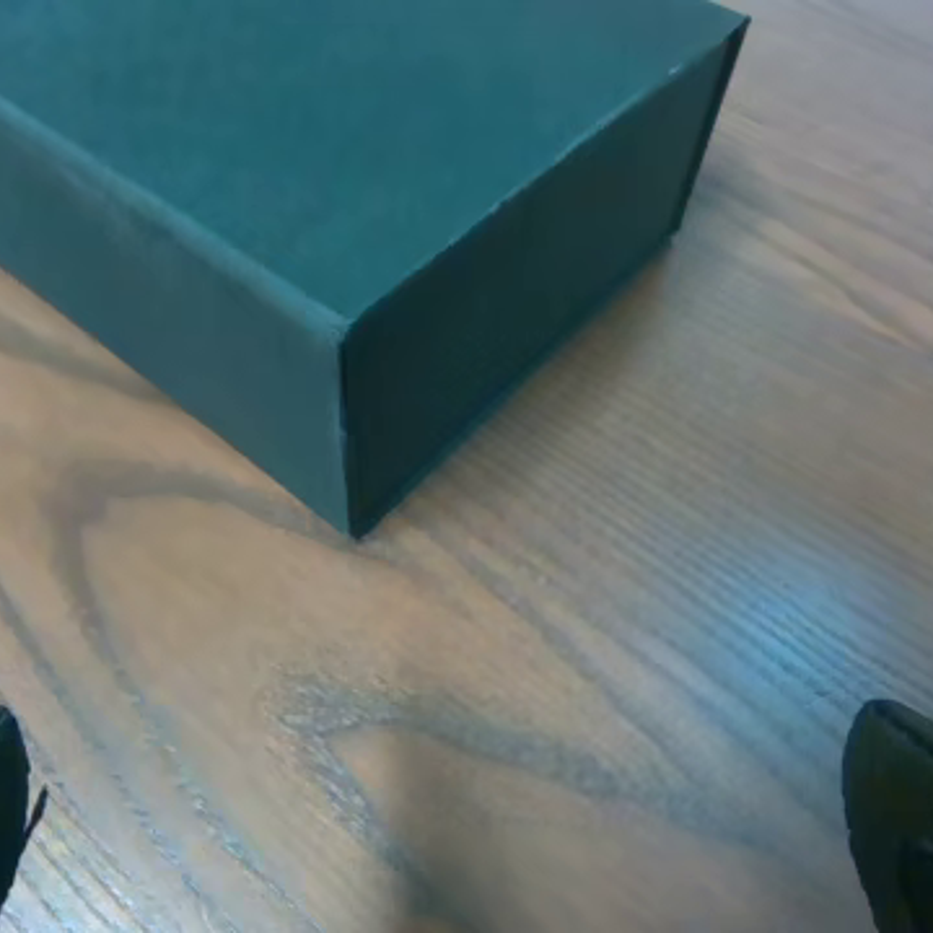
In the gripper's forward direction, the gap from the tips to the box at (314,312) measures 3.9 inches.
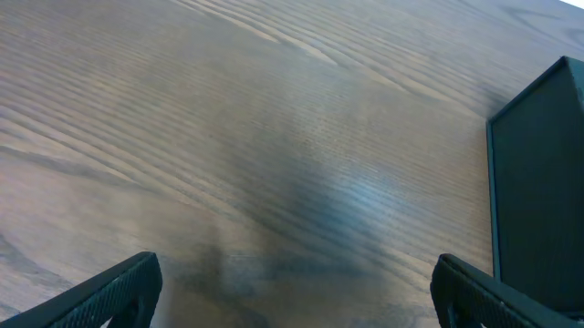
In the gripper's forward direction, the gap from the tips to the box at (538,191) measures 3.8 inches.
